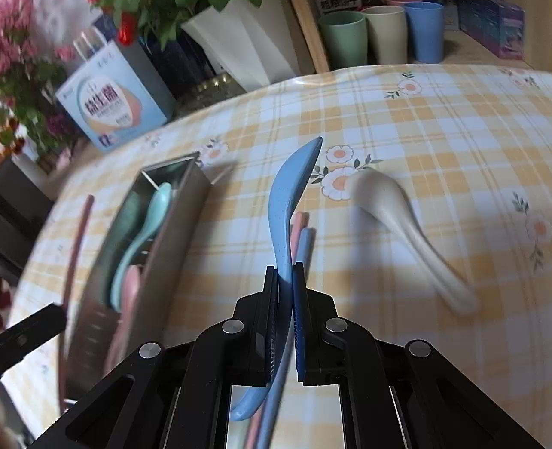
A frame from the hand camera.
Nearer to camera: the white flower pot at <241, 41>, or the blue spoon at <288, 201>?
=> the blue spoon
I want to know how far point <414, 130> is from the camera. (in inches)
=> around 8.9 inches
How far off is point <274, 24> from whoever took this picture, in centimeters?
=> around 28.7 centimeters
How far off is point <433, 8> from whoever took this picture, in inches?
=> around 10.2 inches
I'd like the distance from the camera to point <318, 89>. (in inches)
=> around 12.3 inches
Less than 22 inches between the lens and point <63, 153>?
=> no
